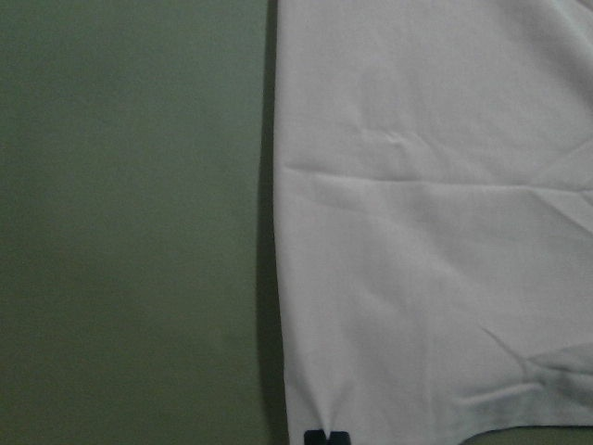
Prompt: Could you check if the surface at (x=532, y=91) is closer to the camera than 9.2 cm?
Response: No.

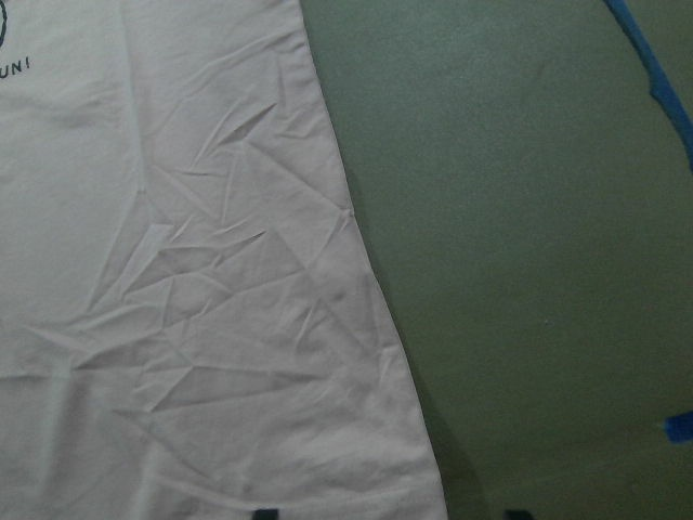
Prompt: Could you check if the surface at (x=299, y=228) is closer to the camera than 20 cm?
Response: No.

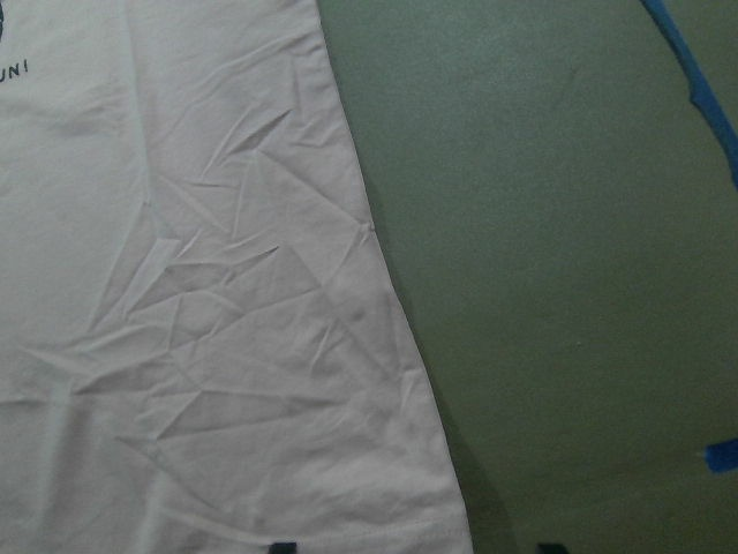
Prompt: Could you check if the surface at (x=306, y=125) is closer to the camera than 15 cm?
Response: No.

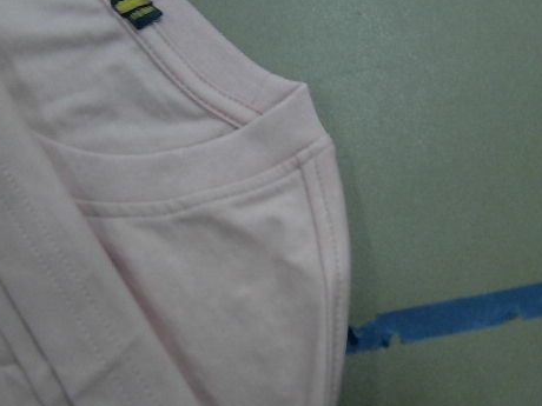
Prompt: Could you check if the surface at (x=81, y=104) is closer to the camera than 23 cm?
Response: Yes.

